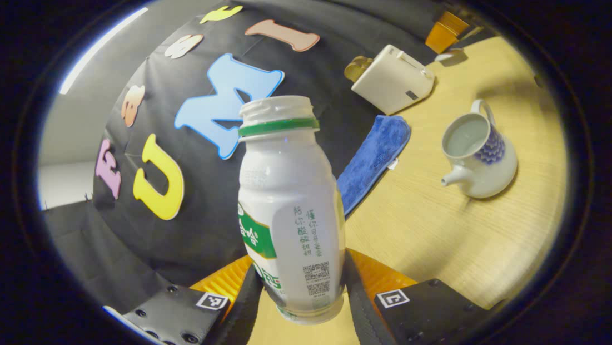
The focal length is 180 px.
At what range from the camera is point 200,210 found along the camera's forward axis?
0.577m

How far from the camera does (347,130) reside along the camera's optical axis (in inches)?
21.69

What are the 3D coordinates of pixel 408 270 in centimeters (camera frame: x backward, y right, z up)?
(-16.3, 13.0, -13.8)

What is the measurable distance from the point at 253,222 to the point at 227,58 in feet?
2.330

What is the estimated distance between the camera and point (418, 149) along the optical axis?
0.998 ft

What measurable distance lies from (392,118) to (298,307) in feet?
1.590

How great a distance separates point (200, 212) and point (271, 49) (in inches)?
29.14

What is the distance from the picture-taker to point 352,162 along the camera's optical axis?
1.699 ft

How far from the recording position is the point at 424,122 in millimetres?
328

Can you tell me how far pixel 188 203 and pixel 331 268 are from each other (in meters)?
0.682

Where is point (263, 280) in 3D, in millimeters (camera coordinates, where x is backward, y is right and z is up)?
(-93, -27, -79)

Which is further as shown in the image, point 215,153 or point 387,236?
point 215,153

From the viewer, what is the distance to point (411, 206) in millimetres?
244

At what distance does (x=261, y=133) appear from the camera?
2.94 inches

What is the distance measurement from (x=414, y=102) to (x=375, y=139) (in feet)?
0.566

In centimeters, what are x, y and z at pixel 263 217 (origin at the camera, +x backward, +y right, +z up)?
(-7.5, -1.9, -2.3)

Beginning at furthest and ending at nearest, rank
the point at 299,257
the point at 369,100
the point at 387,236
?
the point at 369,100 > the point at 387,236 > the point at 299,257

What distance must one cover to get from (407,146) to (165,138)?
81.1 centimetres

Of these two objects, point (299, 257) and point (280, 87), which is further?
point (280, 87)

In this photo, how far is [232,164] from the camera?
55.1cm

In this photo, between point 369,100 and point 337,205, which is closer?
point 337,205

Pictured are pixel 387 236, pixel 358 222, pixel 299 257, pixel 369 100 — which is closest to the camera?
pixel 299 257

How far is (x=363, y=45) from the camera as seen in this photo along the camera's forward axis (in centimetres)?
47.8
